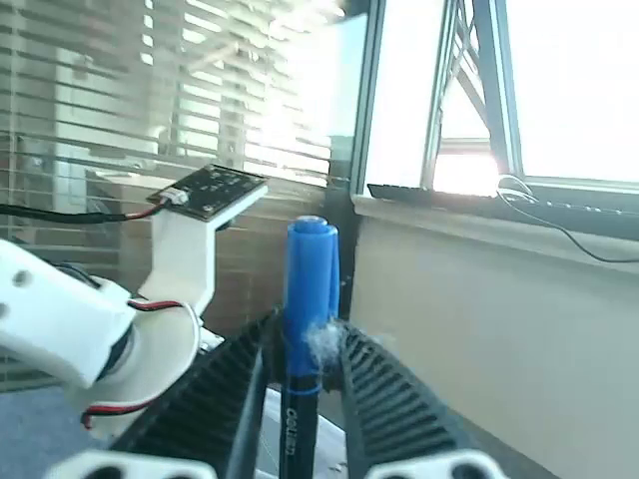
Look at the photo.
What's the z-distance of the surface at x=297, y=377 from the camera?
=> 0.119 metres from the camera.
What distance separates the surface at x=605, y=423 from the camera?
=> 0.464 metres, roughly.
which is deeper the surface at x=476, y=130 or the surface at x=272, y=215
=> My answer is the surface at x=476, y=130.
